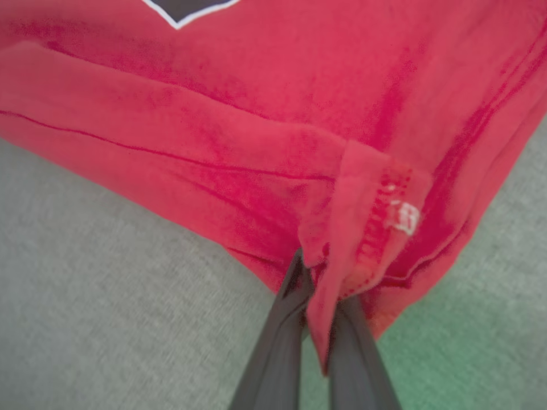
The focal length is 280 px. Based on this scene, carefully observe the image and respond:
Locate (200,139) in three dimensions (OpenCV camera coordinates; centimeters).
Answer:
(-3.0, -2.7, 12.2)

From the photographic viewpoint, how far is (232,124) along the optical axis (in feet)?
0.384

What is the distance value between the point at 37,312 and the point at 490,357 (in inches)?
7.63

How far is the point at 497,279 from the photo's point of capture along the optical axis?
0.098 m

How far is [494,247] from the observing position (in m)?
0.100

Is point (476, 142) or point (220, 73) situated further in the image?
point (220, 73)

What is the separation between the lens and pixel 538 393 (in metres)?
0.090

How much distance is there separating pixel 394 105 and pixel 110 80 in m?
0.123

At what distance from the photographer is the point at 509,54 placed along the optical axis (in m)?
0.099

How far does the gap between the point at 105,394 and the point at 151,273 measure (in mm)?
57

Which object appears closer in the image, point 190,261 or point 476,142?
point 476,142

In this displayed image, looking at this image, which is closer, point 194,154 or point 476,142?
point 476,142

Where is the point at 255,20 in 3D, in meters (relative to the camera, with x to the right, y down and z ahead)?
(-0.008, -0.082, 0.126)

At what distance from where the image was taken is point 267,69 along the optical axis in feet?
0.402

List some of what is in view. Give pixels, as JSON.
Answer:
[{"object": "small white label", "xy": [408, 216]}]

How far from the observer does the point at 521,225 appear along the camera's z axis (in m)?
0.100

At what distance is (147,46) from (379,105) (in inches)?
4.19

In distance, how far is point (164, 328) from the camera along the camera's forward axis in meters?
0.122
